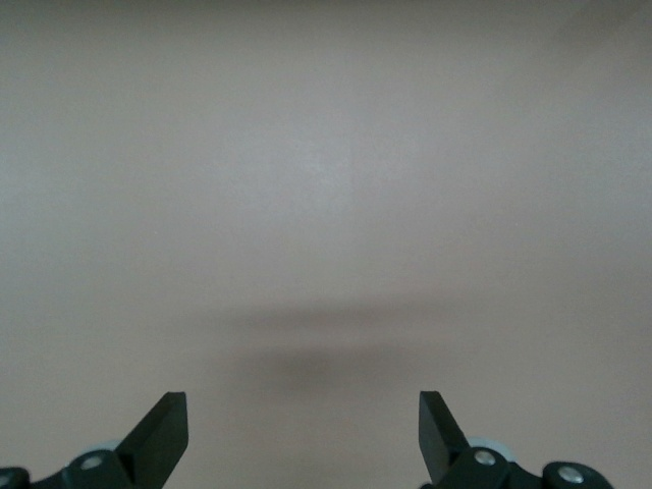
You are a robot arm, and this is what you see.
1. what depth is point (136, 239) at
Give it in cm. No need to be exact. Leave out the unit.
54
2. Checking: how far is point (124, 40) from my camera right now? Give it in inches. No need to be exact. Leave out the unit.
20
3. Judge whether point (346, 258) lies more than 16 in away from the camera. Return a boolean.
True
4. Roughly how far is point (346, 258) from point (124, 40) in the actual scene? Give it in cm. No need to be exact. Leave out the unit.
41
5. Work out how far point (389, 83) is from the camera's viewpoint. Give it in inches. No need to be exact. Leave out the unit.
21
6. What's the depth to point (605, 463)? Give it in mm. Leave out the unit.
553
